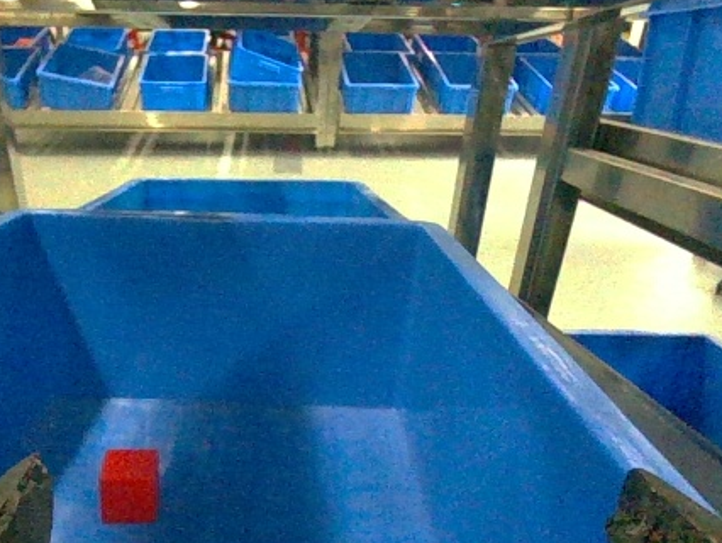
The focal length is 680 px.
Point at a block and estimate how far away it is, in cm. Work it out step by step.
Position in the image: (129, 487)
Edges: (129, 448), (129, 523)
Span in pixels = 523 - 448 = 75 px
True span ≈ 4.9 cm
Distance from the camera = focal length · true span / span in pixels = 680 · 4.9 / 75 = 44.4 cm
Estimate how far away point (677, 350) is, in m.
1.267
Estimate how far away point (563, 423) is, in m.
0.264
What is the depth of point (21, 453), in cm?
52.1
